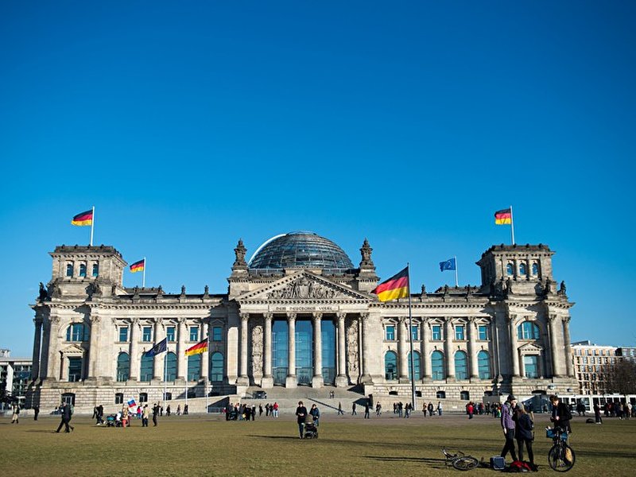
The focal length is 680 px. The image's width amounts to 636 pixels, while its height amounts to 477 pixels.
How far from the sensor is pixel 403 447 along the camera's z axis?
29.6 metres

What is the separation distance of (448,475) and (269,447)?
465 inches

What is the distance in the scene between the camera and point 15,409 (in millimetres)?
56094

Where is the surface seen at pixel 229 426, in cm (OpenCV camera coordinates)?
(-644, 1365, 4925)

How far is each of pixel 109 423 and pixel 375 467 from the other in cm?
3261

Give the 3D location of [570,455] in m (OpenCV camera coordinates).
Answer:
(8.04, 6.92, 21.59)

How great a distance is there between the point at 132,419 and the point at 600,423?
39.9m

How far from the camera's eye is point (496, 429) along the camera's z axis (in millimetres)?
42875

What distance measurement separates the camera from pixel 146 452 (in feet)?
91.0

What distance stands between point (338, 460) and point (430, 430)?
63.5 feet

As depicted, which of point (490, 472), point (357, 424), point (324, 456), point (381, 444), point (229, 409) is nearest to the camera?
point (490, 472)

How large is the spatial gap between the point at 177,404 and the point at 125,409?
30.8m

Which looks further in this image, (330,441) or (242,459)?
(330,441)

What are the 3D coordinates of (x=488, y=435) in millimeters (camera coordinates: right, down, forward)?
(9390, 10834, 37344)

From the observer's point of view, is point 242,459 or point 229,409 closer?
point 242,459

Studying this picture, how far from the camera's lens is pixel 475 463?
22266mm

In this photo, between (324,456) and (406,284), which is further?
(406,284)

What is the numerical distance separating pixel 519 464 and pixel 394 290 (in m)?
44.1

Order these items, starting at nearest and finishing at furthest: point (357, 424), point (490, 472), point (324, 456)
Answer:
point (490, 472) < point (324, 456) < point (357, 424)

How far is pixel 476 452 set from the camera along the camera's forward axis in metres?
27.2

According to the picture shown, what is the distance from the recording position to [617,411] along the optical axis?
206ft

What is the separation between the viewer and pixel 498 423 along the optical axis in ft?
168

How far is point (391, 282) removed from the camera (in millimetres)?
65688
